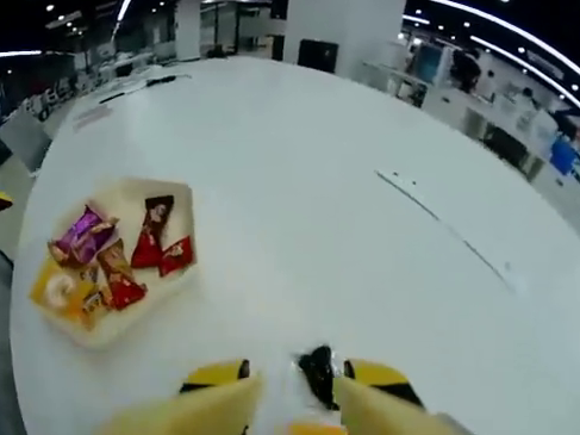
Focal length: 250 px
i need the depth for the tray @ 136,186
Looks like 27.6 cm.
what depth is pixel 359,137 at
It's roughly 48.6 cm from the lens.
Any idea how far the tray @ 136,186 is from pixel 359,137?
Just about 41.4 cm.
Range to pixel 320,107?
The depth is 61.0 cm.
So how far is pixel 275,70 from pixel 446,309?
Around 113.6 cm, point to point.
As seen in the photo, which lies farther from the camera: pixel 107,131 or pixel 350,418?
Pixel 107,131, it's more distant.
